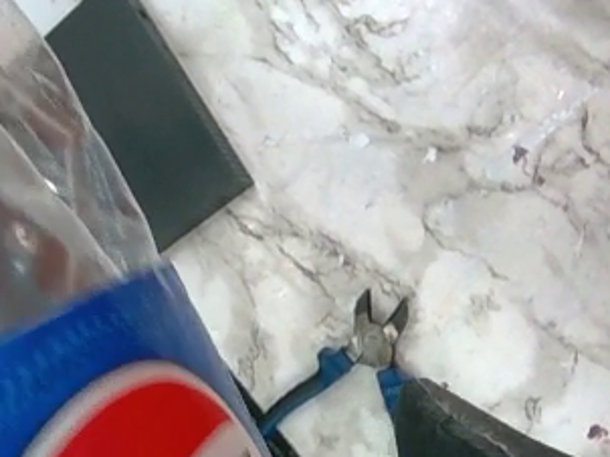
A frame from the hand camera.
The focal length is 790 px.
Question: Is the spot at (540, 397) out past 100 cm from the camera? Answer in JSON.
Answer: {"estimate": false}

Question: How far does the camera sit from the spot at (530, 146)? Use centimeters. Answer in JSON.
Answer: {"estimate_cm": 44.6}

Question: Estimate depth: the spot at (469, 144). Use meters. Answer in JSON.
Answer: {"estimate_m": 0.455}

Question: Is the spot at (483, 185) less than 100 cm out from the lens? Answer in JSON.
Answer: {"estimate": true}

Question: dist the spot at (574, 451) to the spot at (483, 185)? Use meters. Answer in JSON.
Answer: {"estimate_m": 0.151}

